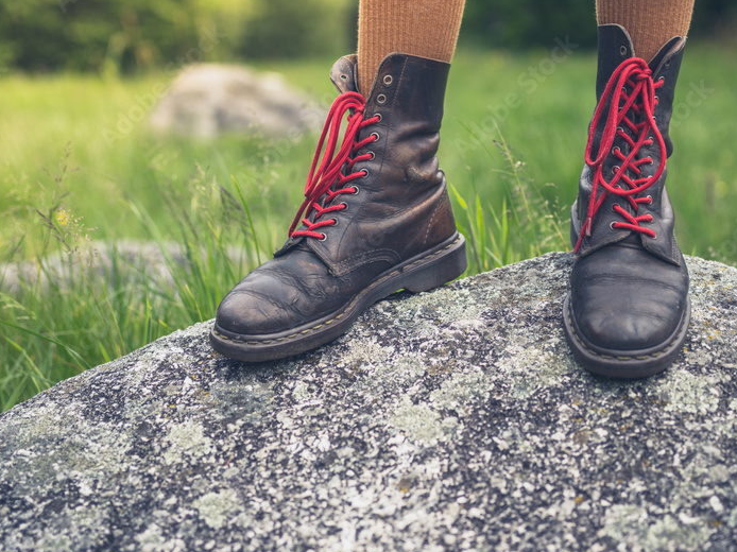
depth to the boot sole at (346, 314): 31.5in
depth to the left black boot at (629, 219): 31.3in
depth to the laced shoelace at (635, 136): 32.3in
